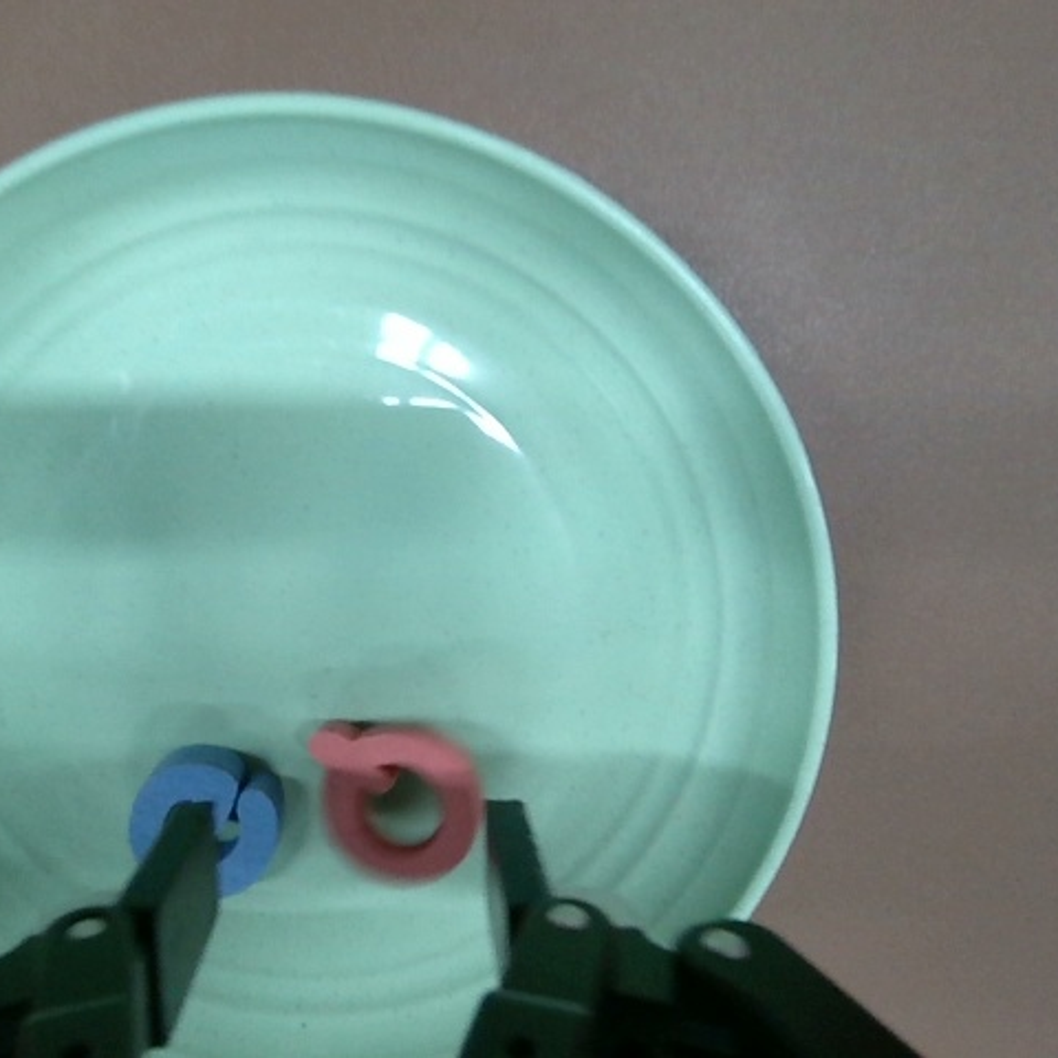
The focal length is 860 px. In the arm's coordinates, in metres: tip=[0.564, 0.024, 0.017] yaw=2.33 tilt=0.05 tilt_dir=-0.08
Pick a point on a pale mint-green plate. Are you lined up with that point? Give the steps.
Pale mint-green plate: at (270, 417)
Spot straight below the gripper: (352, 817)
Gap right in the picture ≈ -0.015 m
Gap up in the picture ≈ 0.082 m
Picture right, in the arm's axes = (cos(yaw), sin(yaw)) = (cos(2.33), sin(2.33)) = (-0.688, 0.725)
Picture up, in the arm's axes = (-sin(yaw), cos(yaw)) = (-0.725, -0.688)
Move = gap right * picture right + gap up * picture up = -0.015 * (-0.688, 0.725) + 0.082 * (-0.725, -0.688) = (-0.049, -0.067) m
Goal = tip + move = (0.564, 0.024) + (-0.049, -0.067) = (0.515, -0.043) m
Distance to move = sqrt((-0.049)^2 + (-0.067)^2) = 0.083 m
Lined up (within 0.02 m)? 0.083 >= 0.02, so no
